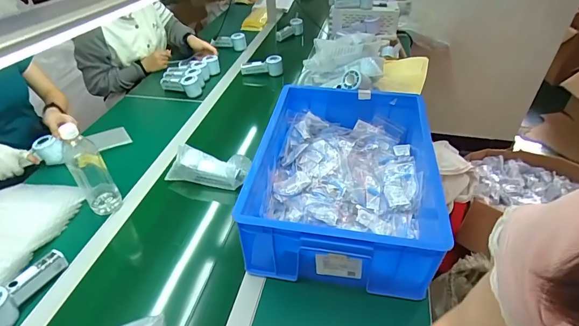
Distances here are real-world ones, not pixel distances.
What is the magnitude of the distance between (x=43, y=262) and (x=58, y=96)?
2.179 ft

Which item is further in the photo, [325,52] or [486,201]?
[486,201]

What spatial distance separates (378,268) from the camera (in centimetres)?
59.8

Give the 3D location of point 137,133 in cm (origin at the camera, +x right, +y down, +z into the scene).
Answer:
(-57.9, -11.4, 133.2)

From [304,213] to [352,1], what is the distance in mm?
944

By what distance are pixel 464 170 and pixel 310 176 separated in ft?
1.729

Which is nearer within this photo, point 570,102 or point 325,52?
point 325,52

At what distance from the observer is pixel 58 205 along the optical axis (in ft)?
2.508

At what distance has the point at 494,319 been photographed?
34.9cm

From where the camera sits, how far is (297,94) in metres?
0.884

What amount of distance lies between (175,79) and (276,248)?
2.683 feet

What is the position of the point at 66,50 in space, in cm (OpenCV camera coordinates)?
(-97.0, -48.8, 152.0)

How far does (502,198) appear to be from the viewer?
125.4cm

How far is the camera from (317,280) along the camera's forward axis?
0.651 metres

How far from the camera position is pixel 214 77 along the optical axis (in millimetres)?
1311

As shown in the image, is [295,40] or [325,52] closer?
[325,52]

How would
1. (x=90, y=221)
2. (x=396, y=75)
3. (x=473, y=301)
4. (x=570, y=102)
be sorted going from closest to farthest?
(x=473, y=301) → (x=90, y=221) → (x=396, y=75) → (x=570, y=102)

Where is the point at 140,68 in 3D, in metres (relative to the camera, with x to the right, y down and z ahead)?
(-0.570, -0.361, 1.334)

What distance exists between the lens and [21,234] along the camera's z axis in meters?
0.698

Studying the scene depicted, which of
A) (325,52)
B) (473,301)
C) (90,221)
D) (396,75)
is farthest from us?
(396,75)

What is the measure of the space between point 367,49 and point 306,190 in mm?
504

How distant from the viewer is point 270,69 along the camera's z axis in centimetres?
127.2

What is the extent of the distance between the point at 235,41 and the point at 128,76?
442mm
